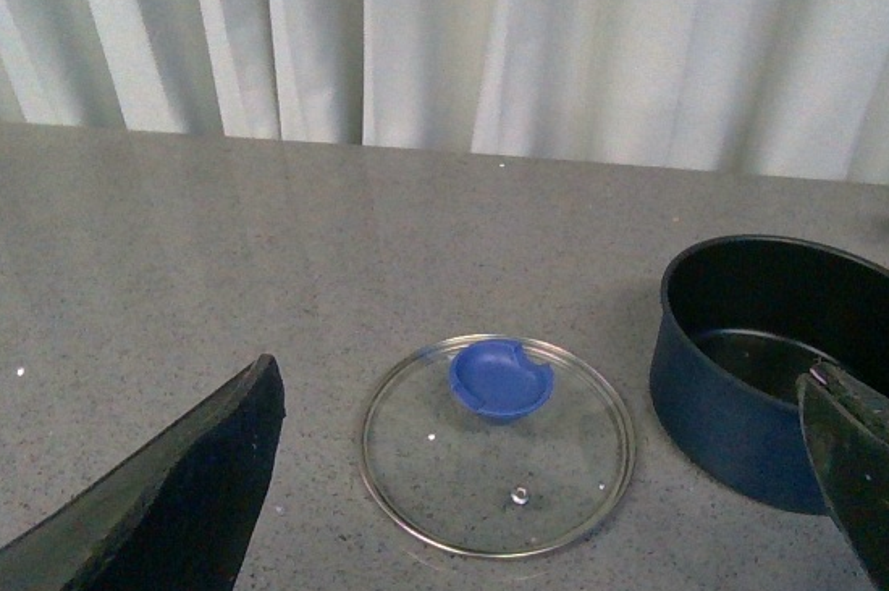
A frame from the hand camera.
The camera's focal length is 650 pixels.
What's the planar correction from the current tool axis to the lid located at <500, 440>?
Shift 0.007m to the right and 0.232m down.
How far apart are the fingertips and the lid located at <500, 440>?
0.312m, roughly.
